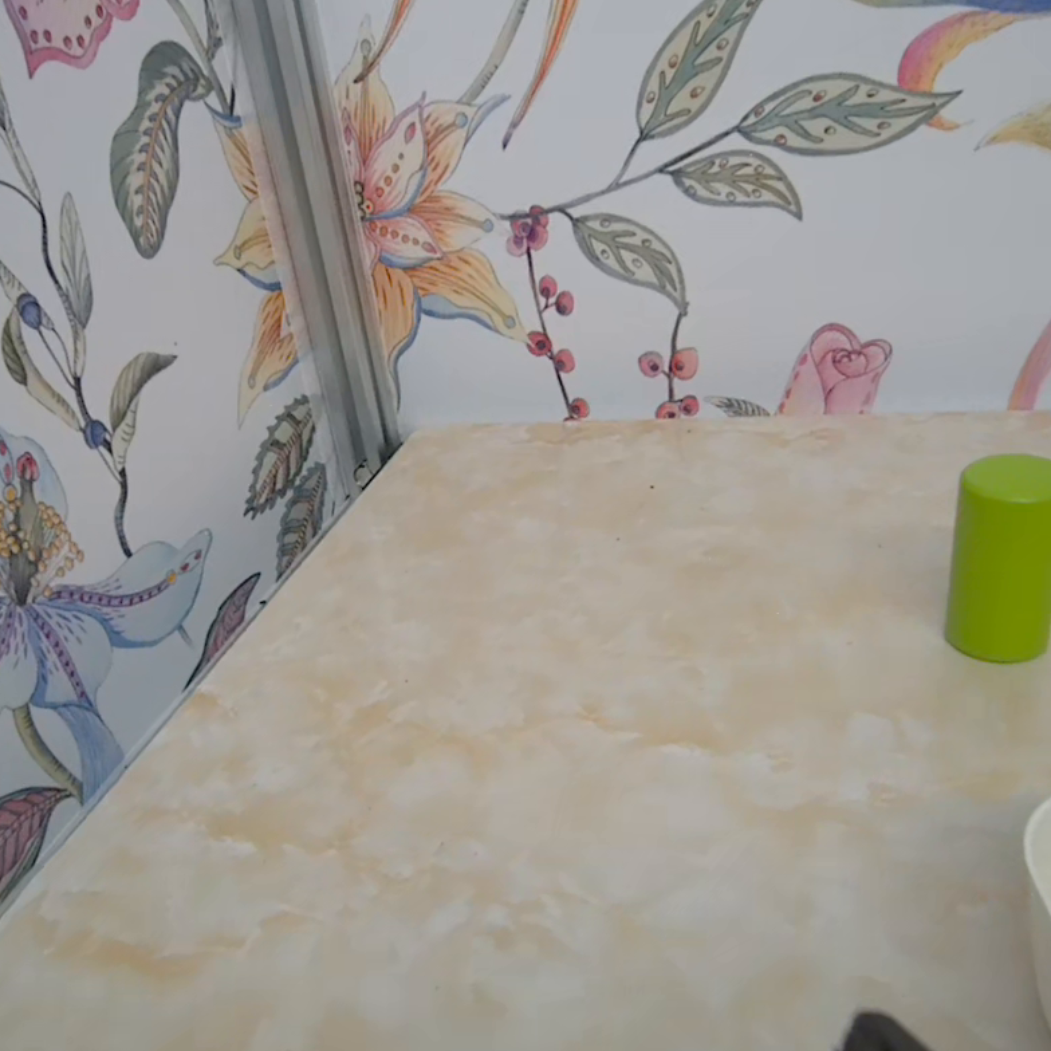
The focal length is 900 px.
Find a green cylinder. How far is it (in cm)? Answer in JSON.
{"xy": [1012, 508], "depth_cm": 27.0}
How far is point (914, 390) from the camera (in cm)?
47.3
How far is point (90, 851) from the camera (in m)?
0.307
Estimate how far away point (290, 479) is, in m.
0.552
